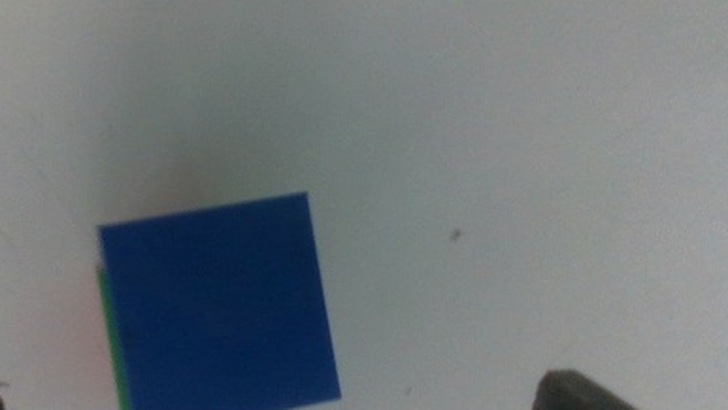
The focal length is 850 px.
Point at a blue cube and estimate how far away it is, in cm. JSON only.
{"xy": [219, 314], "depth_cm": 18.0}
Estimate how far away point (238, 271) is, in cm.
18.0
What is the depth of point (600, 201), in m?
0.35
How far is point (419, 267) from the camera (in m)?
0.34
